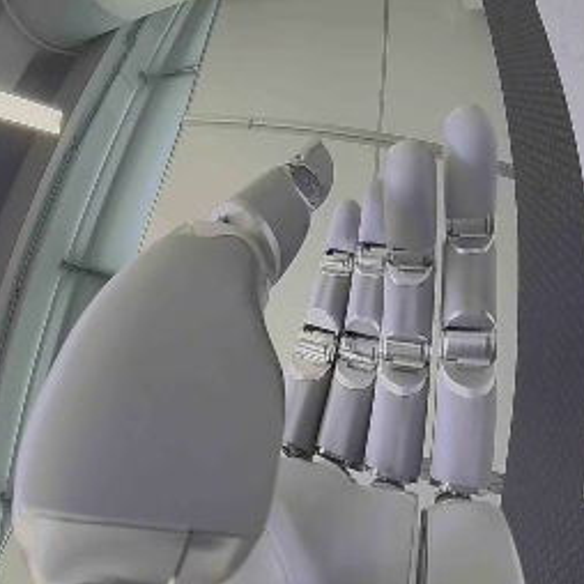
In terms of distance from the camera, does the surface at (141, 118) exceed the surface at (373, 90)?

Yep.

Estimate the real-world distance between the surface at (141, 118) and the surface at (258, 47). Answer in millimetres.

~931 millimeters.

Give the depth of the surface at (288, 123) relative to the camera. Answer in millimetres.

~1198 millimeters.

What distance is there between the surface at (31, 67) and the surface at (288, 123)? Answer in millimetres.

~1517 millimeters.

Straight-line distance, the surface at (258, 120) to the surface at (373, 90)? Answer in millimetres.

~485 millimeters.

